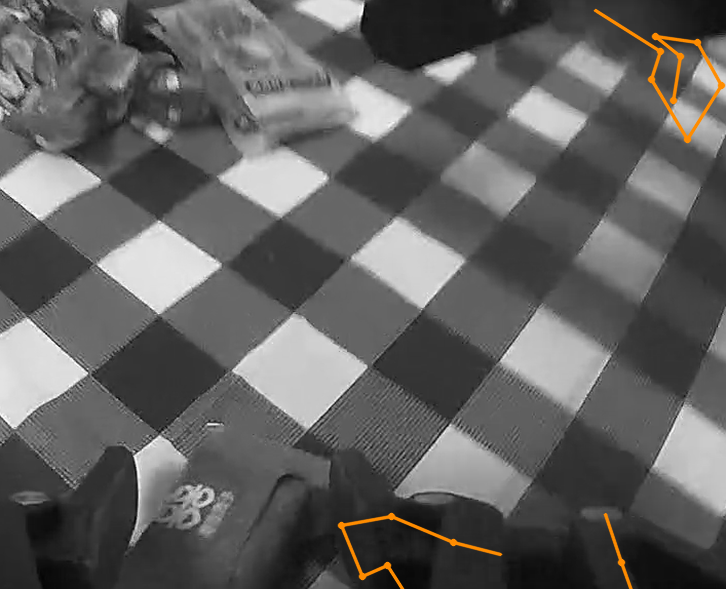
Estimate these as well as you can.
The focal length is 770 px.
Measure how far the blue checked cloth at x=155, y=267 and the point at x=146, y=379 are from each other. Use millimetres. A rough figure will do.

40 mm

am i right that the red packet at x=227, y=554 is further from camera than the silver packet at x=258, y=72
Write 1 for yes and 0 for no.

0

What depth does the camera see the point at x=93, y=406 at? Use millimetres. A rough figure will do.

193 mm

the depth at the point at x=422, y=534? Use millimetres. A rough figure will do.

101 mm

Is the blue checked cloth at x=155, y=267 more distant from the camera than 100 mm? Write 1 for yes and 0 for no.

1

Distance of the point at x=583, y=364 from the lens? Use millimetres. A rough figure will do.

227 mm

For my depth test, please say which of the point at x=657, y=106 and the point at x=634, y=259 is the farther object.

the point at x=657, y=106

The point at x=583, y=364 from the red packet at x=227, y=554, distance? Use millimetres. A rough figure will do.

129 mm

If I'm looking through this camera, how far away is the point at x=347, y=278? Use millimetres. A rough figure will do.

234 mm

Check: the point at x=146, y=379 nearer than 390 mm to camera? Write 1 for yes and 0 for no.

1

